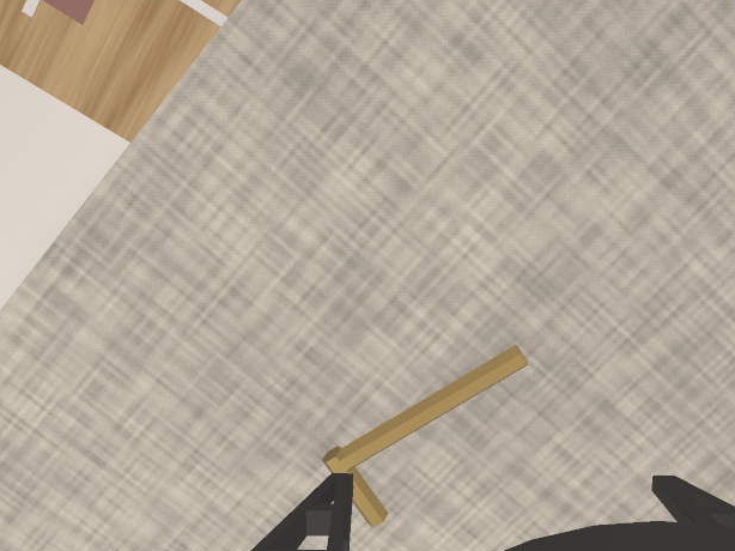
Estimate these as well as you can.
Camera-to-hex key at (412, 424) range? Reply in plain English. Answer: Estimated at 188 millimeters.
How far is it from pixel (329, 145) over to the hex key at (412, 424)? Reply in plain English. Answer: ~86 millimeters
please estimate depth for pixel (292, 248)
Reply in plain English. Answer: Looks like 183 millimeters.
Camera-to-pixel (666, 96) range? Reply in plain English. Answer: It's about 173 millimeters away.
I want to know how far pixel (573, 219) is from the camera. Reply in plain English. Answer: The camera is 180 millimeters from pixel (573, 219).
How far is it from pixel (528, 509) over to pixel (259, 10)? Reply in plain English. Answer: I get 171 millimeters.
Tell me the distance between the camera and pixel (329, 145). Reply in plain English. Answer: 176 millimeters or so.
